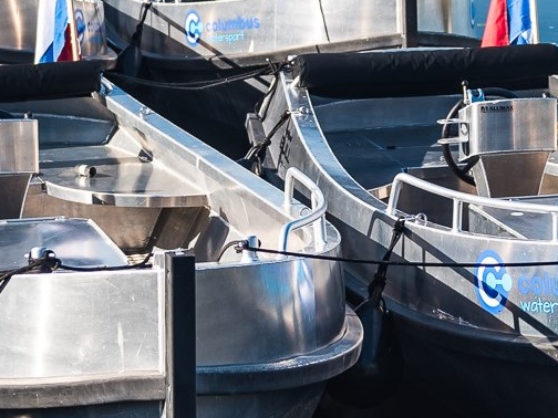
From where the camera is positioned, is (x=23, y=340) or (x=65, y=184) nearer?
(x=23, y=340)

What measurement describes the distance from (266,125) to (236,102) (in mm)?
3280

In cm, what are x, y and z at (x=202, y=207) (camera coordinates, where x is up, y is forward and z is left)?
(1, 984, 43)

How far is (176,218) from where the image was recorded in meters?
9.93

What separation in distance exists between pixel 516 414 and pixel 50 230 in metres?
2.60

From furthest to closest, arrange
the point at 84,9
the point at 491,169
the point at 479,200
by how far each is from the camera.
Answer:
the point at 84,9 > the point at 491,169 > the point at 479,200

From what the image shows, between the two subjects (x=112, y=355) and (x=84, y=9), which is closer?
(x=112, y=355)

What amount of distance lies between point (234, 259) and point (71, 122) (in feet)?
9.64

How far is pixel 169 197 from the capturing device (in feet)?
31.9

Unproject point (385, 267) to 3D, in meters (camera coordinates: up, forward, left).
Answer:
(-0.31, 9.35, -0.57)

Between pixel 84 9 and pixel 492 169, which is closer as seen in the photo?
pixel 492 169

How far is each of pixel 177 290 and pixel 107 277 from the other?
37cm

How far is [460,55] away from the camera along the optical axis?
11.2 meters

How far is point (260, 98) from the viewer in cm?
1515

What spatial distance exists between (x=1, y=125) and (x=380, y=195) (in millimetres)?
2428

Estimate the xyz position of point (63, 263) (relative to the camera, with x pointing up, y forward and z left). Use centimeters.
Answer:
(-26, 839, 103)

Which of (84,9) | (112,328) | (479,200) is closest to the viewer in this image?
(112,328)

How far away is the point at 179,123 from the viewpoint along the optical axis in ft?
51.2

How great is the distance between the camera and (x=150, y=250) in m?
9.92

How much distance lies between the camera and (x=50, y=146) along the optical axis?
37.8ft

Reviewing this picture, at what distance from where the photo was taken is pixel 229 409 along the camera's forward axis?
739 centimetres

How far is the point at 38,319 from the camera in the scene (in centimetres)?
734

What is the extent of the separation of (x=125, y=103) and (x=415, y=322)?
3099 millimetres
